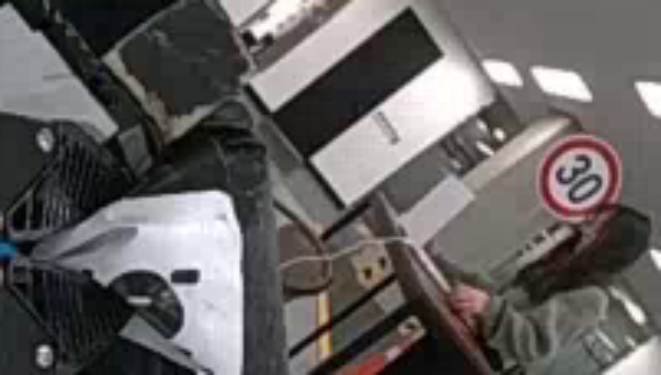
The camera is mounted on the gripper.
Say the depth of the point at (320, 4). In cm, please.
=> About 666 centimetres from the camera.
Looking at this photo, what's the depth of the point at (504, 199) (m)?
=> About 5.92 metres.
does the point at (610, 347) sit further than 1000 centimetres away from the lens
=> No.
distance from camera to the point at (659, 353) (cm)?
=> Roughly 693 centimetres.
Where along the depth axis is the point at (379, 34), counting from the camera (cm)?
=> It's about 673 centimetres away.
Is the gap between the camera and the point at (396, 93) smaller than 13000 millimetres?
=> Yes.
